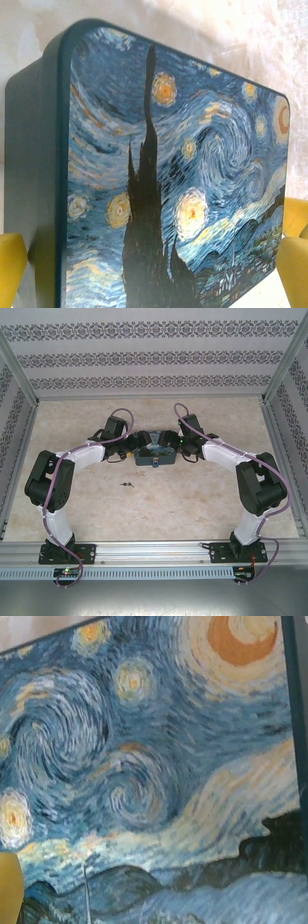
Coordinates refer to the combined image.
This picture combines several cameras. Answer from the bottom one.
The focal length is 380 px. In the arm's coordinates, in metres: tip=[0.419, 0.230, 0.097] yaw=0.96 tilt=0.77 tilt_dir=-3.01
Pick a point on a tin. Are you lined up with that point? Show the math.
Tin: at (139, 764)
Going straight down, the gripper lands at: (200, 862)
Gap right in the image ≈ -0.021 m
Gap up in the image ≈ 0.027 m
Image right, in the arm's axes = (cos(yaw), sin(yaw)) = (cos(0.96), sin(0.96)) = (0.574, 0.819)
Image up, in the arm's axes = (-sin(yaw), cos(yaw)) = (-0.819, 0.574)
Move = gap right · image right + gap up · image up = -0.021 · (0.574, 0.819) + 0.027 · (-0.819, 0.574) = (-0.034, -0.002) m
Target = tip + move = (0.419, 0.230) + (-0.034, -0.002) = (0.385, 0.228) m
Length of the move = √((-0.034)² + (-0.002)²) = 0.034 m
Lined up (within 0.02 m)? 0.034 ≥ 0.02, so no
